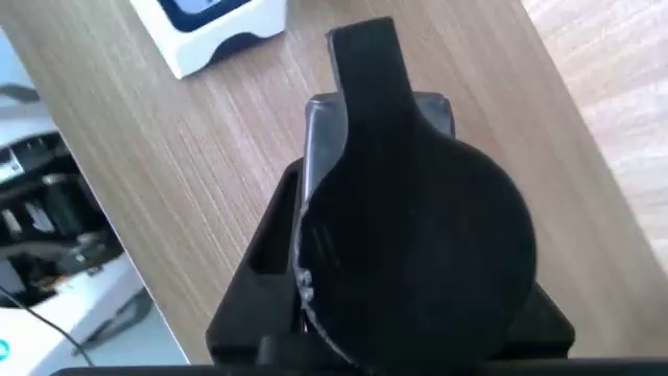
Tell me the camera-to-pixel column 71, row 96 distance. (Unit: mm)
277
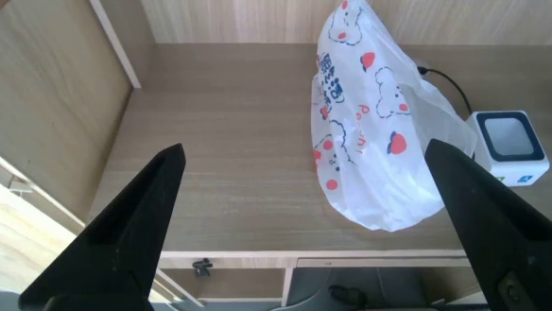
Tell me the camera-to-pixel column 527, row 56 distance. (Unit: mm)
705
